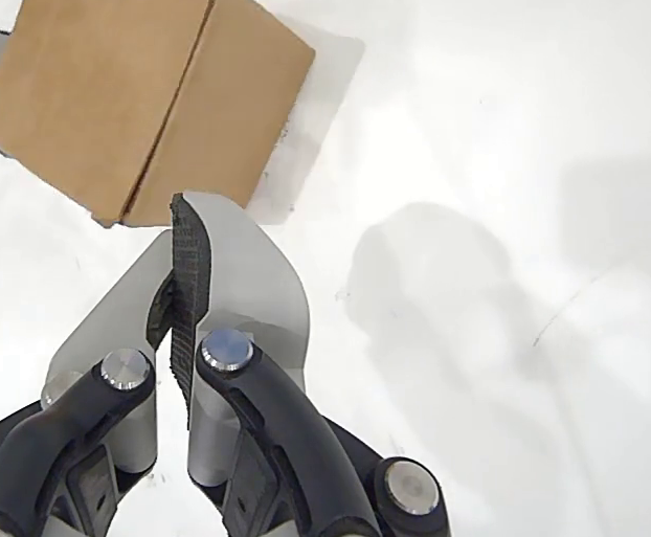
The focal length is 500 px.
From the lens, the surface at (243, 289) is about 9.6 centimeters away.
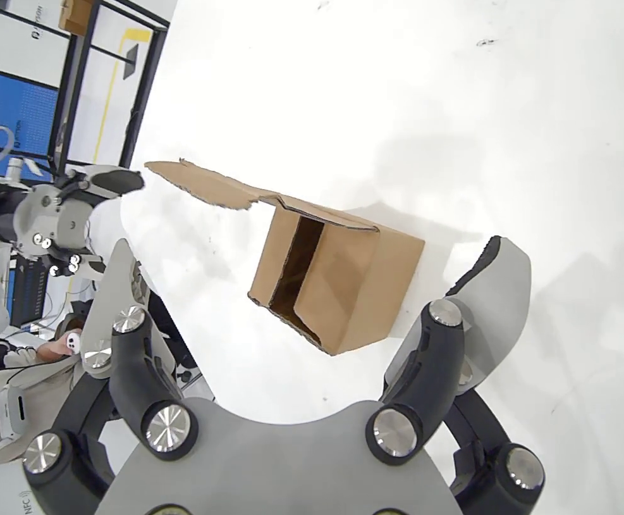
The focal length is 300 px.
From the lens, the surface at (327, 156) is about 28.0 centimeters away.
